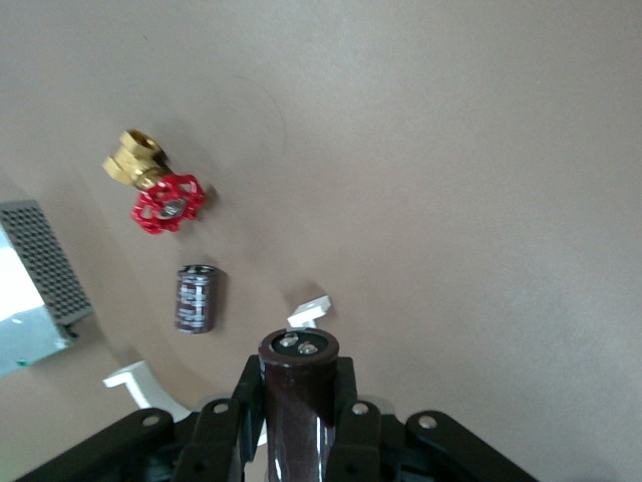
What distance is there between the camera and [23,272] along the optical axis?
29.4cm

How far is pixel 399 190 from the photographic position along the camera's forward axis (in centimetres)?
26.5

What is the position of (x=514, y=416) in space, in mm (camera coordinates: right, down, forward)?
(138, 124, 280)

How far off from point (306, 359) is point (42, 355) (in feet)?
0.929

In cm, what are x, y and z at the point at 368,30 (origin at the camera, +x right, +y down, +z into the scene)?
(2.9, -13.8, 24.9)

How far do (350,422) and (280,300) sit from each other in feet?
0.630

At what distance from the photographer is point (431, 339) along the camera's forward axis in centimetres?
28.1

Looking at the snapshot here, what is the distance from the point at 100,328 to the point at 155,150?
0.551ft

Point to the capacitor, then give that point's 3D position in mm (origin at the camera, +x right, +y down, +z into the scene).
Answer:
[297, 402], at (-9, 54, 132)

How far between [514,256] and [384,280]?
0.088 metres

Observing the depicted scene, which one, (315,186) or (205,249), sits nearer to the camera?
(315,186)

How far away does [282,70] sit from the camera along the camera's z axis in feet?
0.869

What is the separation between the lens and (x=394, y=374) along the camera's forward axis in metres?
0.291

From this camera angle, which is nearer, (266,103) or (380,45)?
(380,45)

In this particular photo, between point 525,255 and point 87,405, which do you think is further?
point 87,405

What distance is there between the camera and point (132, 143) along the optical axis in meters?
0.271

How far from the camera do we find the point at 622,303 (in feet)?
0.824

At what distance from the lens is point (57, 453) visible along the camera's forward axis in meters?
0.375
